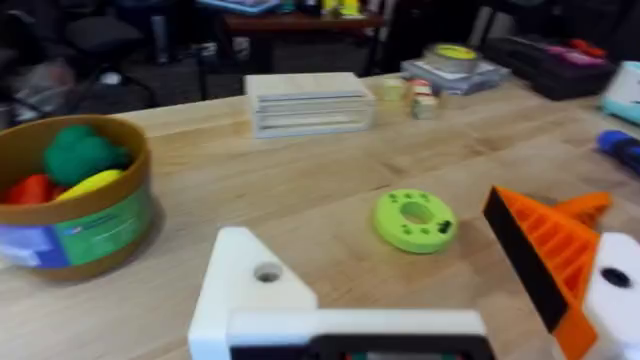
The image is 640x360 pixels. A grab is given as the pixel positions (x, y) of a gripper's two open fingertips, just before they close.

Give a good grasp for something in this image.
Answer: [[361, 215], [418, 220]]

